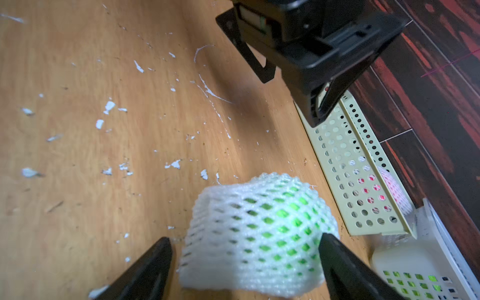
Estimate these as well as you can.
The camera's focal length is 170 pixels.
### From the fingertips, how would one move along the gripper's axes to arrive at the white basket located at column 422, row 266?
Right: 0.248 m, down: 0.153 m and forward: 0.080 m

